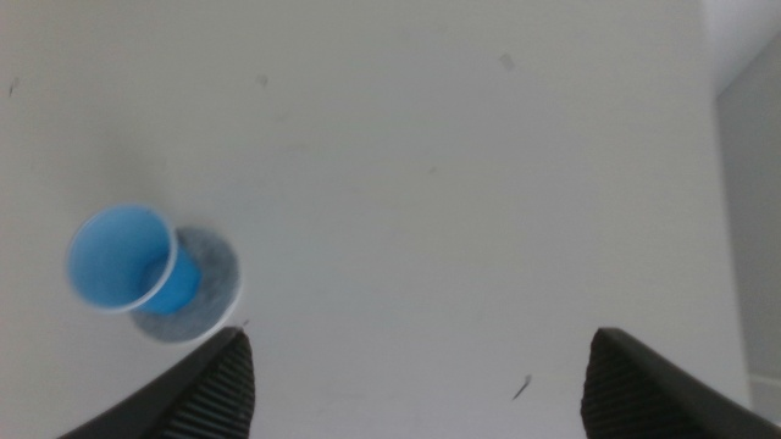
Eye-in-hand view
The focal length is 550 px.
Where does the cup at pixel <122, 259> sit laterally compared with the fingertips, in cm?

Left by 20.5 centimetres.

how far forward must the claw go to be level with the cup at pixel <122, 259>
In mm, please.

271 millimetres.

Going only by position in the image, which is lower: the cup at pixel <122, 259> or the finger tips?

The finger tips.

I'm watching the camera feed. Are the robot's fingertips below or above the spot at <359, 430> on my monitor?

Above.

